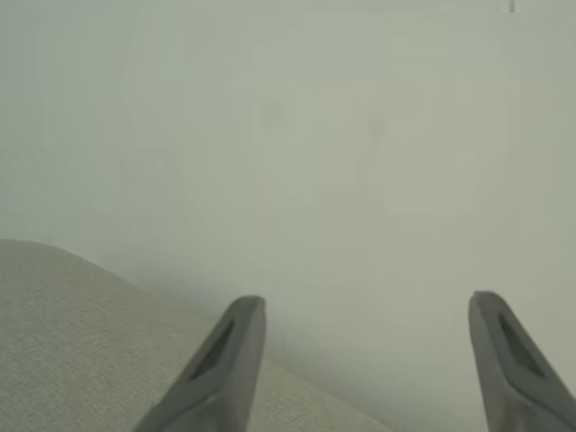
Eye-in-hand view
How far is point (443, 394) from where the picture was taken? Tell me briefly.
Roughly 42.9 cm.

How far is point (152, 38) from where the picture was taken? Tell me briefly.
Roughly 56.4 cm.

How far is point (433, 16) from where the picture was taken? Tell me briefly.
Roughly 36.6 cm.

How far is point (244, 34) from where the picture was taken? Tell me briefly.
Roughly 48.5 cm.

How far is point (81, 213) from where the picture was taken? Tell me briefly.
Roughly 73.8 cm.

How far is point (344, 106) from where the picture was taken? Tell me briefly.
Roughly 43.2 cm.

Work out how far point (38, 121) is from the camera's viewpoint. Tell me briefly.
It's about 74.1 cm away.

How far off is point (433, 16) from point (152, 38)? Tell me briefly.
Best guess: 30.3 cm.

